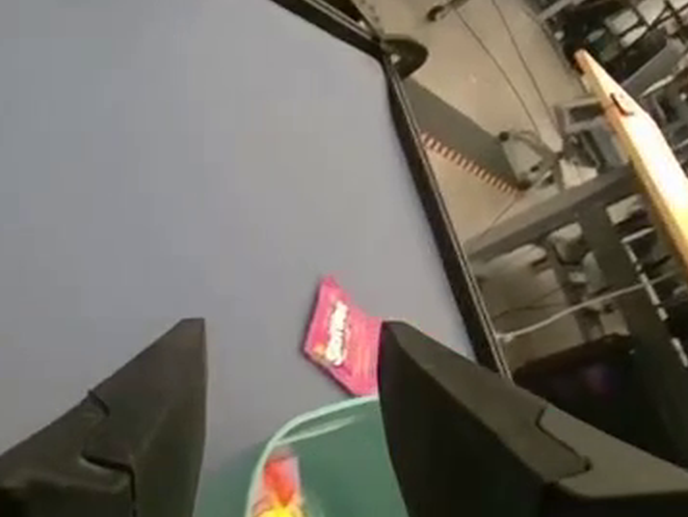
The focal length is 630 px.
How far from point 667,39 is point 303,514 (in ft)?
17.60

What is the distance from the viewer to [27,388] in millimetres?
275

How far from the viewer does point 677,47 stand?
183.46 inches

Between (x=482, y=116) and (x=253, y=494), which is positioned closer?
(x=253, y=494)

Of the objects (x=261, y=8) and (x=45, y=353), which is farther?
(x=261, y=8)

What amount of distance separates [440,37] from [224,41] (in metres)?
3.73

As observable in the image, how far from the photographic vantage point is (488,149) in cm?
370.1

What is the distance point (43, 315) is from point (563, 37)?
5.82 m

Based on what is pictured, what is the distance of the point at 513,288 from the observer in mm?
3044

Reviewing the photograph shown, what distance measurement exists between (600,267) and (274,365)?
2603 mm

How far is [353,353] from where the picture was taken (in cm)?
48.4

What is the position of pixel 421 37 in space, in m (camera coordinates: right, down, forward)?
(0.439, -1.299, 3.731)

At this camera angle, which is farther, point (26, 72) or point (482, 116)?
point (482, 116)

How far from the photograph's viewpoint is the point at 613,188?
2351mm

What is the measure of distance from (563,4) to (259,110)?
5.62m

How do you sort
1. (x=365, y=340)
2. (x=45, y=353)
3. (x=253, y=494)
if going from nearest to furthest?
(x=253, y=494) < (x=45, y=353) < (x=365, y=340)

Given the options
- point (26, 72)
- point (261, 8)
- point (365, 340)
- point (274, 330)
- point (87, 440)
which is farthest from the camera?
point (261, 8)

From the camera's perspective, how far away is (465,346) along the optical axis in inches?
25.07

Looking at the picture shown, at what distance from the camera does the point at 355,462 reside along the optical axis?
1.176 feet

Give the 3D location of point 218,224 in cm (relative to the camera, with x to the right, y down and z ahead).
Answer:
(-8.9, -2.4, 43.1)

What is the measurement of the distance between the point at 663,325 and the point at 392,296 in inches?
86.73

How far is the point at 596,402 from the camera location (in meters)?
2.48

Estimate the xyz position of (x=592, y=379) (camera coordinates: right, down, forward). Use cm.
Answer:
(90.2, 44.3, 250.1)
